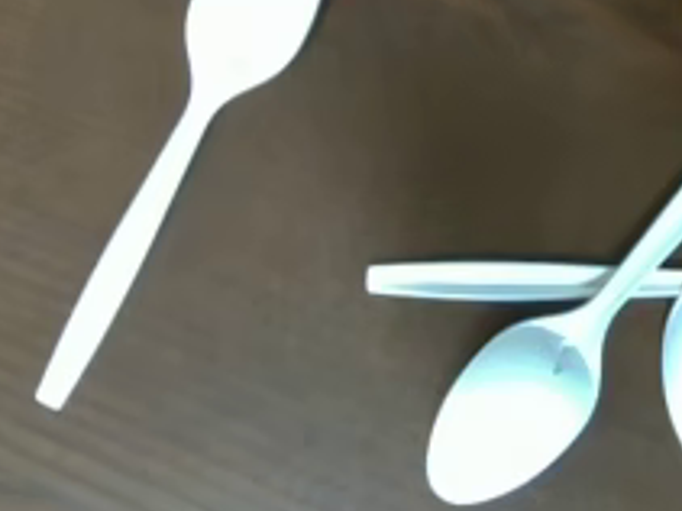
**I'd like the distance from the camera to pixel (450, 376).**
31.4 cm

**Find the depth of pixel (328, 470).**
31.3 cm

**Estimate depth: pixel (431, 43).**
33.1 cm

